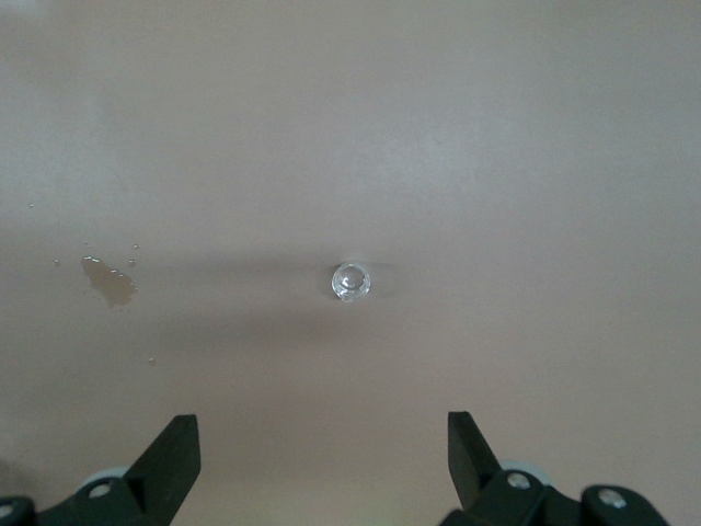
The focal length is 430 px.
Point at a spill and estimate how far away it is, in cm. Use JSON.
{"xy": [115, 285], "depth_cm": 62.9}
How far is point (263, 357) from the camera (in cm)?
64.3
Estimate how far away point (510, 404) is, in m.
0.650
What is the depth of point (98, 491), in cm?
10.6
